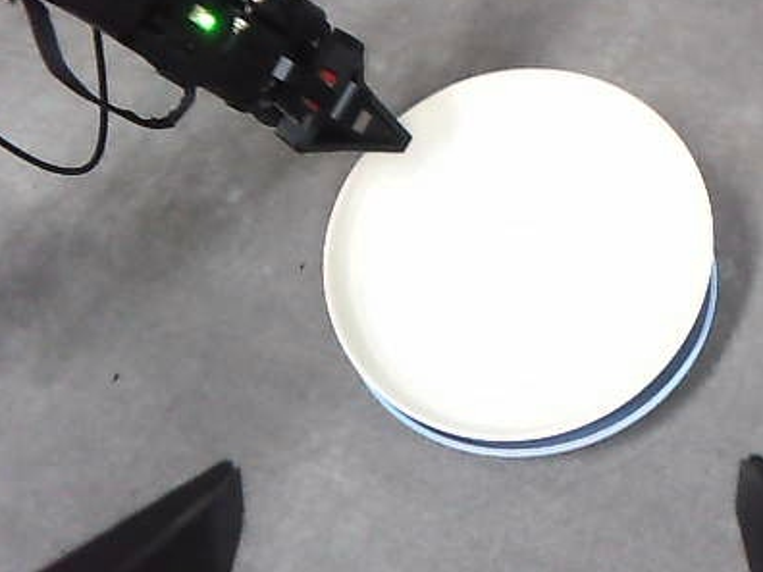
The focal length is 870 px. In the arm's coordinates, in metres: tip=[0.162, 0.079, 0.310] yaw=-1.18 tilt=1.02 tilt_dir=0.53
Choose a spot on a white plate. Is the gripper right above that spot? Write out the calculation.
White plate: pixel (519, 262)
Spot straight below the gripper: below the image
Error right in the image ≈ -0.040 m
Error up in the image ≈ 0.232 m
Image right, in the arm's axes = (cos(yaw), sin(yaw)) = (cos(-1.18), sin(-1.18)) = (0.381, -0.925)
Image up, in the arm's axes = (-sin(yaw), cos(yaw)) = (0.925, 0.381)
Move = error right · image right + error up · image up = -0.040 · (0.381, -0.925) + 0.232 · (0.925, 0.381) = (0.199, 0.125) m
Target = tip + move = (0.162, 0.079) + (0.199, 0.125) = (0.361, 0.204) m
Length of the move = √(0.199² + 0.125²) = 0.235 m
Lined up (within 0.02 m)? 0.235 ≥ 0.02, so no
